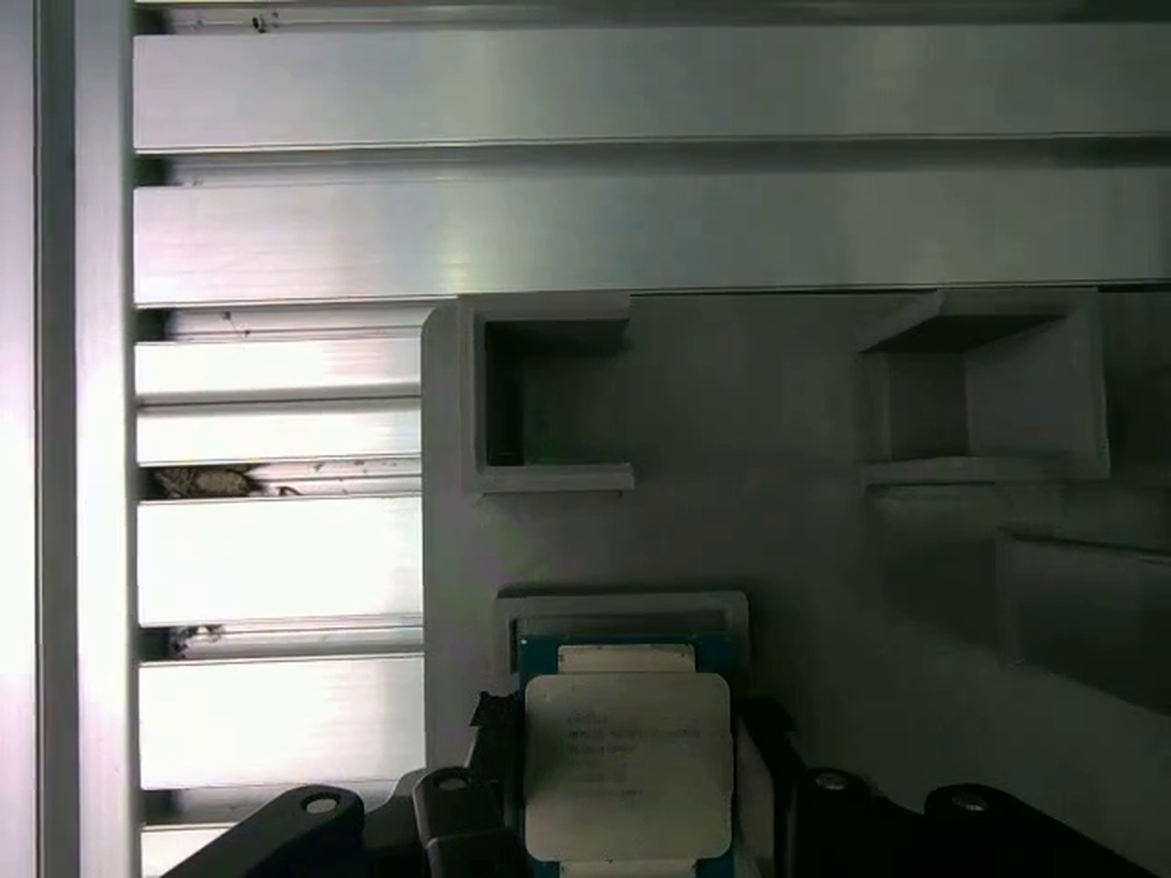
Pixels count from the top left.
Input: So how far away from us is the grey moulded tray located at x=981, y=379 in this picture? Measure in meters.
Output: 0.172 m.
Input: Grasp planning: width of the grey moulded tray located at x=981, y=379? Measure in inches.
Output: 2.0 in.
